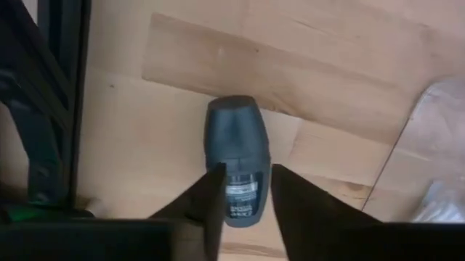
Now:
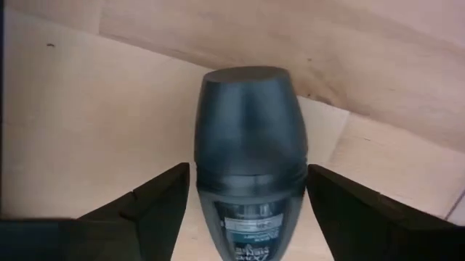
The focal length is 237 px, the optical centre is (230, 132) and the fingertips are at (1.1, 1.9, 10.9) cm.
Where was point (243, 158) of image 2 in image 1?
[231, 149]
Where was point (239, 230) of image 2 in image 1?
[232, 193]
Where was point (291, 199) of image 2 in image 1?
[262, 173]
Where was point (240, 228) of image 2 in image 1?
[232, 191]
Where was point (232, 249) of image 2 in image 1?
[229, 206]
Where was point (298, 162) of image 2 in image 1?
[263, 150]
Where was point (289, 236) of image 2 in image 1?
[264, 199]
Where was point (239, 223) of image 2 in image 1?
[231, 188]
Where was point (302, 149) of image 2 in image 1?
[267, 144]
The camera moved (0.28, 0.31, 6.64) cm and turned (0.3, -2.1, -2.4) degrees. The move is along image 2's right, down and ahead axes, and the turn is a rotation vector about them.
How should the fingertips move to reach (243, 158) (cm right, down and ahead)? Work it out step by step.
In image 1: (231, 149)
Lens distortion: small
Without the rotation = (231, 149) rotated by (-0.3, 2.1, 2.4) degrees = (239, 150)
Parallax in y = 150 - 158 = -8 px, too small to triangulate
Estimated depth: about 8.3 cm
Right of the camera = (x - centre x) * depth / focal length = (243 - 230) * 8.3 / 237 = 0.5 cm
Down from the camera = (y - centre y) * depth / focal length = (158 - 132) * 8.3 / 237 = 0.9 cm
From the fingertips = (right, down, depth) - fingertips = (0.5, 0.9, 8.3) - (1.1, 1.9, 10.9) = (-0.6, -1.0, -2.6) cm
Would closing now pinch that exact spot? no
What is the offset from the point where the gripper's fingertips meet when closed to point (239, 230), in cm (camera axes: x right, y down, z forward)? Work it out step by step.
In image 1: (232, 193)
Lens distortion: small
Without the rotation = (232, 193) rotated by (-0.3, 2.1, 2.4) degrees = (238, 195)
Parallax in y = 195 - 230 = -35 px
Pixels from centre = 195 - 132 = 63 px
Depth = (focal length * move down - pixels from centre * move ahead) / parallax = (237 * 0.31 - 63 * 6.64) / (-35) = (73.47 - 418.32) / (-35) = -344.85 / (-35) = 9.9 cm
Right of the camera = (x - centre x) * depth / focal length = (239 - 230) * 9.9 / 237 = 0.4 cm
Down from the camera = (y - centre y) * depth / focal length = (230 - 132) * 9.9 / 237 = 4.1 cm
From the fingertips = (right, down, depth) - fingertips = (0.4, 4.1, 9.9) - (1.1, 1.9, 10.9) = (-0.7, 2.2, -1.0) cm
Would closing now pinch that exact spot? maybe
